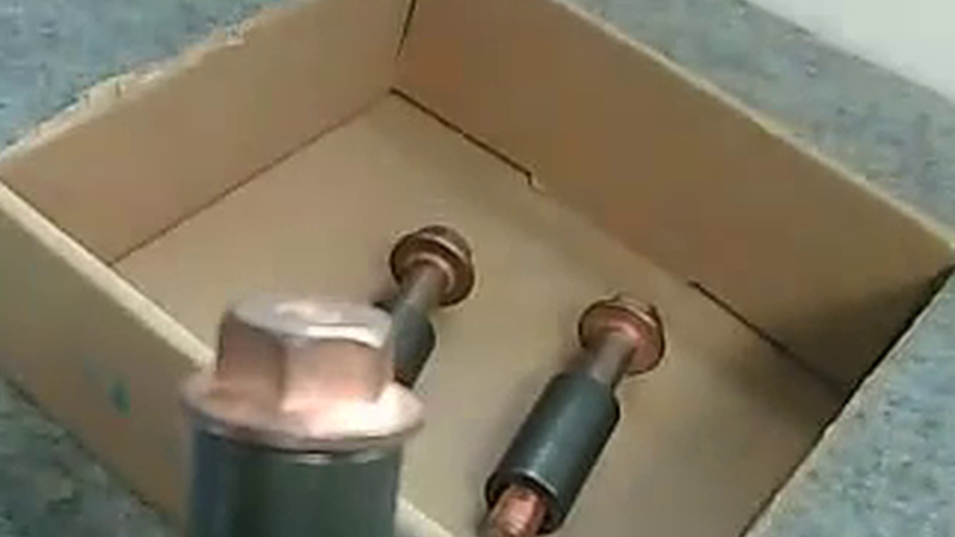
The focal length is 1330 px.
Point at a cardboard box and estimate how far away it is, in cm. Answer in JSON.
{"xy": [422, 90], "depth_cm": 36.8}
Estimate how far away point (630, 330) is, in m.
0.31
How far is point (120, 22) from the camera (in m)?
0.38
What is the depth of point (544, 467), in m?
0.28
